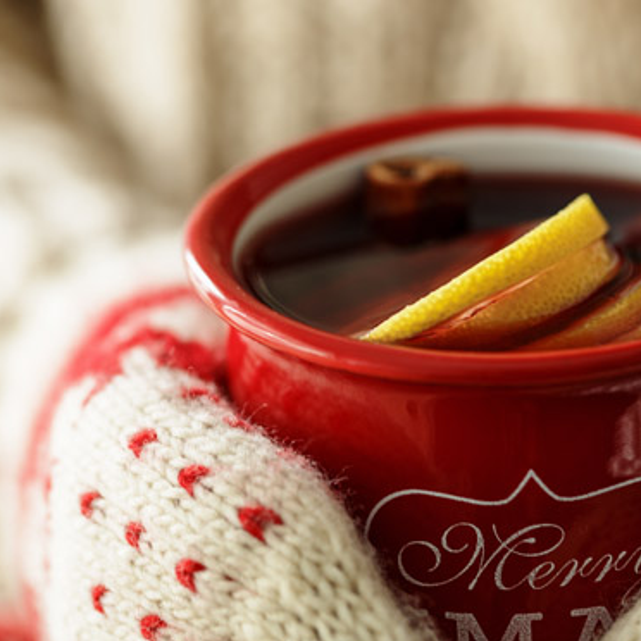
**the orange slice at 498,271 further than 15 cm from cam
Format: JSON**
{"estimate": true}

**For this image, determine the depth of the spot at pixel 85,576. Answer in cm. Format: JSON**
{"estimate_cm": 24.4}

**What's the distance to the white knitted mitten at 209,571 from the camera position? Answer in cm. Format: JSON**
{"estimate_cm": 23.1}

